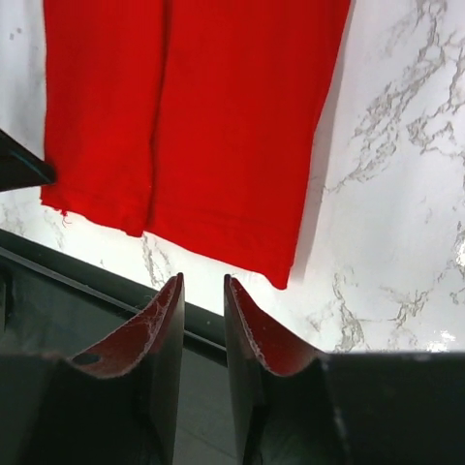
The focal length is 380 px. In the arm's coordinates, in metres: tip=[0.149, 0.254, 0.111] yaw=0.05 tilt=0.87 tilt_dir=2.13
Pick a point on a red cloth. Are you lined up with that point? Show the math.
Red cloth: at (223, 107)
Spot straight below the gripper: (282, 249)
Gap right in the picture ≈ -0.041 m
Gap up in the picture ≈ 0.087 m
Picture right, in the arm's axes = (cos(yaw), sin(yaw)) = (cos(0.05), sin(0.05)) = (0.999, 0.050)
Picture up, in the arm's axes = (-sin(yaw), cos(yaw)) = (-0.050, 0.999)
Move = gap right × picture right + gap up × picture up = -0.041 × (0.999, 0.050) + 0.087 × (-0.050, 0.999) = (-0.045, 0.085) m
Goal = tip + move = (0.149, 0.254) + (-0.045, 0.085) = (0.104, 0.339) m
Distance to move = √((-0.045)² + 0.085²) = 0.096 m
Lined up (within 0.02 m)? 0.096 ≥ 0.02, so no
